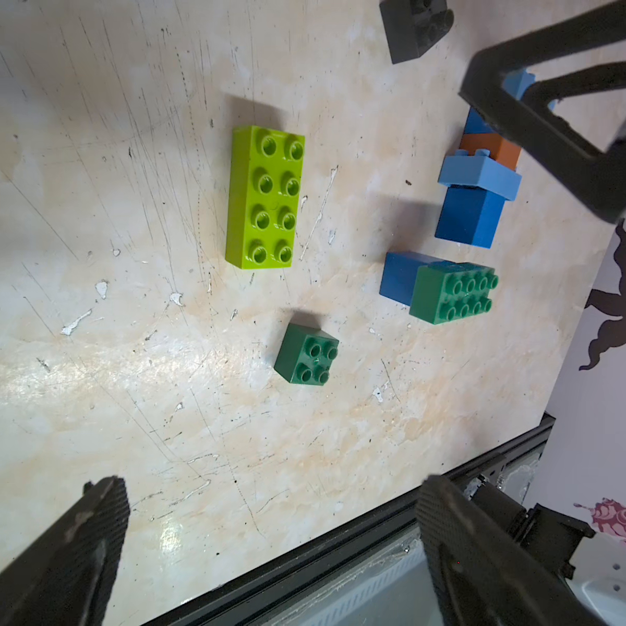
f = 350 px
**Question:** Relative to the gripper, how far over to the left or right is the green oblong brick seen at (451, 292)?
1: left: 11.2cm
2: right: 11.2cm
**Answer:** 2

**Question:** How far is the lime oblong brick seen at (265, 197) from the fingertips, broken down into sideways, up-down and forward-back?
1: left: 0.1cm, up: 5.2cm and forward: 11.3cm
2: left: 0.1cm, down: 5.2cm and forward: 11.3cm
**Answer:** 1

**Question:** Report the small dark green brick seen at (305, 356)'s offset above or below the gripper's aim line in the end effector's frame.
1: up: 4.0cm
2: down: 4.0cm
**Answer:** 2

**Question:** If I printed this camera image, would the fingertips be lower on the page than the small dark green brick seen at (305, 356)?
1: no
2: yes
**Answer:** 2

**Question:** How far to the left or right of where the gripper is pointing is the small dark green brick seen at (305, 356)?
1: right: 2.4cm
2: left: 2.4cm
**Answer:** 1

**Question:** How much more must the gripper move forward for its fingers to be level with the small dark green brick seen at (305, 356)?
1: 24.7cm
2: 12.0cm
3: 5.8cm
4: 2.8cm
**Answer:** 2

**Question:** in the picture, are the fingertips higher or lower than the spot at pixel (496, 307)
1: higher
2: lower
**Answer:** 2

